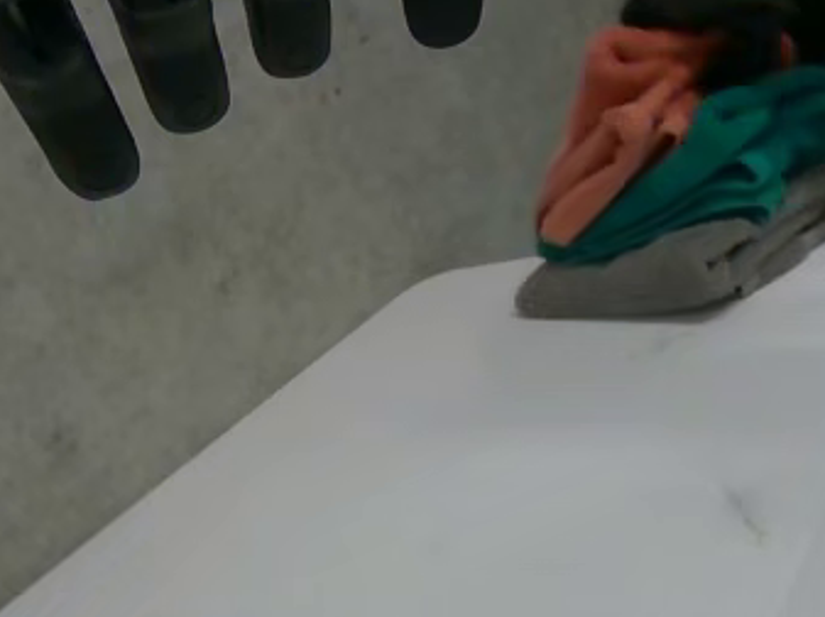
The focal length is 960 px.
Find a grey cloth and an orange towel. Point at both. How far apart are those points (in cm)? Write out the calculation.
Grey cloth: at (716, 263), depth ~ 61.8 cm
Orange towel: at (640, 99), depth ~ 63.9 cm
Gap in the image plane ~ 12.1 cm
Depth gap = 63.9 - 61.8 = 2.1 cm
Straight-line distance = sqrt(gap in the image plane**2 + depth gap**2) = sqrt(12.1**2 + 2.1**2) = 12.3 cm
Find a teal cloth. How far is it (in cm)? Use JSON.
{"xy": [765, 130], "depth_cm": 62.3}
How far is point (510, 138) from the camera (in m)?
1.176
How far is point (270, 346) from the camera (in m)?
0.875
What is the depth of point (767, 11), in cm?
60.0
